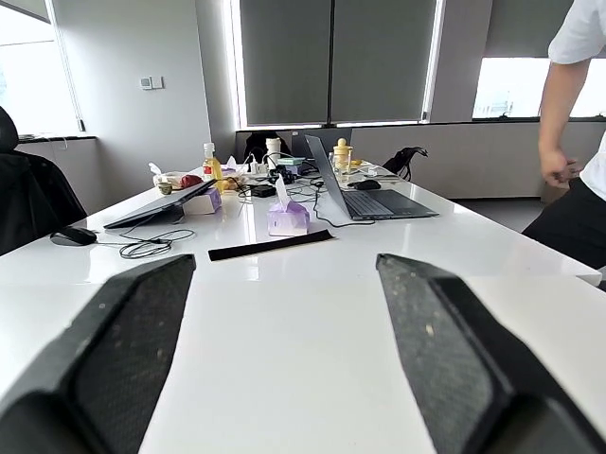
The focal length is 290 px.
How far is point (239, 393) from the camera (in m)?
0.286
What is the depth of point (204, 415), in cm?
26.6
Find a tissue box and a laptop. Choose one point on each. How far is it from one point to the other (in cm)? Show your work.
Tissue box: at (291, 222), depth ≈ 67.6 cm
Laptop: at (382, 203), depth ≈ 88.2 cm
Gap in the image plane ≈ 28.8 cm
Depth gap = 88.2 - 67.6 = 20.6 cm
Total distance = √(gap in the image plane² + depth gap²) = √(28.8² + 20.6²) = 35.4 cm
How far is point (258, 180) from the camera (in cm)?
127.1
